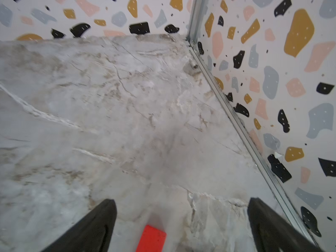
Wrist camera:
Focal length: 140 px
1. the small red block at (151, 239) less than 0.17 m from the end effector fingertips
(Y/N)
Y.
